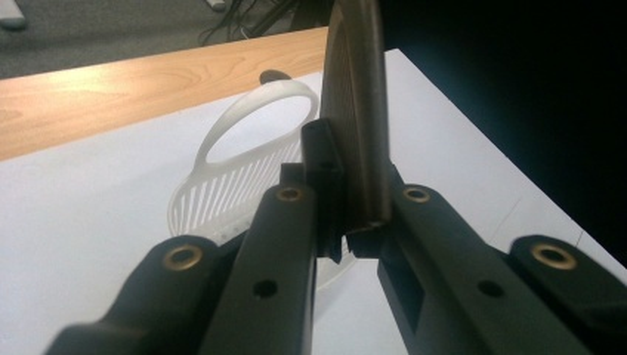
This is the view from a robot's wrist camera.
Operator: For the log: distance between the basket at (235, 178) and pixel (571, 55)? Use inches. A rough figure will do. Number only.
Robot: 22
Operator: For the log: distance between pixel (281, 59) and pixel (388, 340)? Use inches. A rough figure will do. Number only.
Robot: 14
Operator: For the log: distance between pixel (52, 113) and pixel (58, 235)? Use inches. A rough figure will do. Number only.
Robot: 5
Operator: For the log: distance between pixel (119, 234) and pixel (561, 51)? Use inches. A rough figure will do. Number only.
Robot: 25
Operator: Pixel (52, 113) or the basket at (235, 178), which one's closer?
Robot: basket at (235, 178)
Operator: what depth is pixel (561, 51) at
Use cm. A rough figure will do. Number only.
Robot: 49
